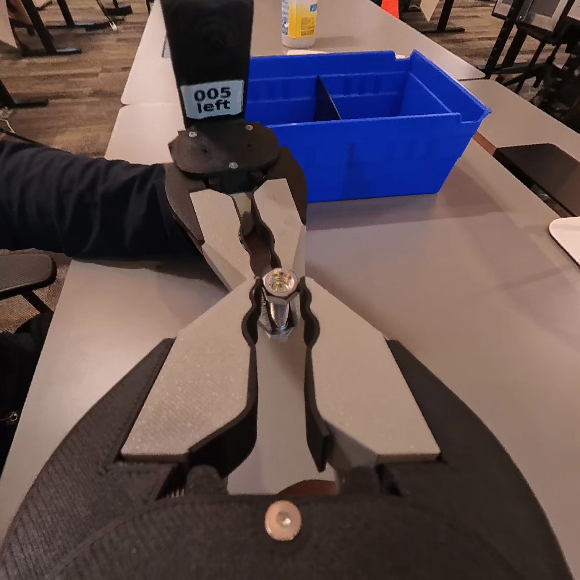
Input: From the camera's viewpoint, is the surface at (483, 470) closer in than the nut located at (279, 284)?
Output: yes
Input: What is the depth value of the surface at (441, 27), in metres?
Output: Roughly 3.674 m from the viewpoint.
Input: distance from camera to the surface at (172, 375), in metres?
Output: Approximately 0.079 m.
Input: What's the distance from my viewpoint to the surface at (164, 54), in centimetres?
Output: It's 79.3 cm away.
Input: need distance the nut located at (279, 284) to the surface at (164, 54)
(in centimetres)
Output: Around 91.5 cm, point to point.
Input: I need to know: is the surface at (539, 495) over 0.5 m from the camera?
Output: no
